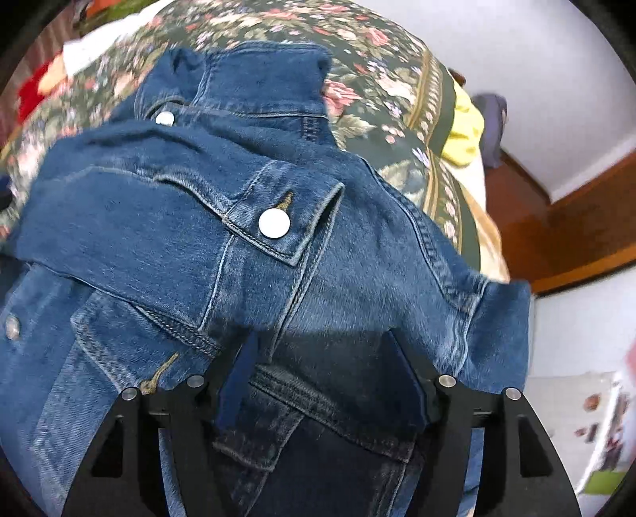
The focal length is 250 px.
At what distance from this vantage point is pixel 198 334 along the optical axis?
103 millimetres

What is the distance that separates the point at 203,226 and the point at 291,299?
6.3 centimetres

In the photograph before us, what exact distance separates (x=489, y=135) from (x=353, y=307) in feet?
4.652

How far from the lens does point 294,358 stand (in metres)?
0.108

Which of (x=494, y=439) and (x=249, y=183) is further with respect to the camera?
(x=249, y=183)

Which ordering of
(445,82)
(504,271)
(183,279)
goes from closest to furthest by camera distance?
(183,279) < (504,271) < (445,82)

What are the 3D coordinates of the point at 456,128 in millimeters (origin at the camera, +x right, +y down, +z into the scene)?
(190, -196, 262)

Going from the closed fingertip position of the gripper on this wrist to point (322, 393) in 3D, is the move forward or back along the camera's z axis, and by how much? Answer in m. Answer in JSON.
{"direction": "back", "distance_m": 0.027}

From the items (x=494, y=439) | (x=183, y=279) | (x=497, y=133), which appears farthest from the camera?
(x=497, y=133)

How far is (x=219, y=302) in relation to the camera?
11.1 centimetres

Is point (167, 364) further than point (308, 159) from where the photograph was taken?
No

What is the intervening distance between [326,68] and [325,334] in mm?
200

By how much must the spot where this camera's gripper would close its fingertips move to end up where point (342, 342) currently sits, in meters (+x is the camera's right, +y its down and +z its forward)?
(0.009, -0.002, -0.018)

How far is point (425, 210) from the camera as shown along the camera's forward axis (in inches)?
6.20

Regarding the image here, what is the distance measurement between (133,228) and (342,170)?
0.132m

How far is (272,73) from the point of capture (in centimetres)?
14.7

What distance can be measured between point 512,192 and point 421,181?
1.608m

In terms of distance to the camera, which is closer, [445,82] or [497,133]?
[445,82]

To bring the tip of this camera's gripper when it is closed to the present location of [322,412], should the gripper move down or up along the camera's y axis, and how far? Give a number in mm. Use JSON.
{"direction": "down", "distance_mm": 30}

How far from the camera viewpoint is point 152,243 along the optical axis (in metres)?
0.114

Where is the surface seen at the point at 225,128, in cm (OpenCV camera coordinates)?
(-7.1, -10.3, 15.0)

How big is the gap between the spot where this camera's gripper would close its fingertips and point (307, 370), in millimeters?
26

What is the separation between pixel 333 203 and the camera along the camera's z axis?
0.133 m

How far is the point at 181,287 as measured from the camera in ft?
0.357

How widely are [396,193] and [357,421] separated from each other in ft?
0.429

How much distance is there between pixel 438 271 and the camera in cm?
13.4

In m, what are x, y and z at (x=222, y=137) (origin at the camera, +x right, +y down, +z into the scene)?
(-0.072, -0.096, 0.150)
